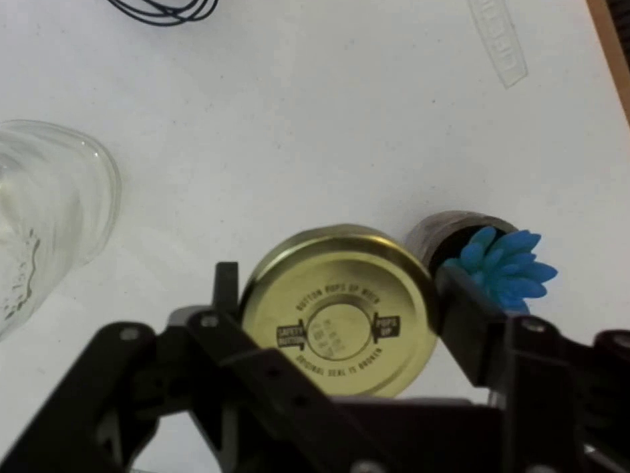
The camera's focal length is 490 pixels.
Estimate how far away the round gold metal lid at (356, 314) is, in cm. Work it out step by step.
True size ≈ 6.6 cm
Endpoints: (270, 253), (425, 364)
Apparent size = √((425 - 270)² + (364 - 253)²) = 191 px
Depth = focal length × true size / apparent size = 490 × 6.6 / 191 = 16.9 cm
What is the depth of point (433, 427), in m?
0.090
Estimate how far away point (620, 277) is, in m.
0.326
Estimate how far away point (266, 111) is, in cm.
29.9
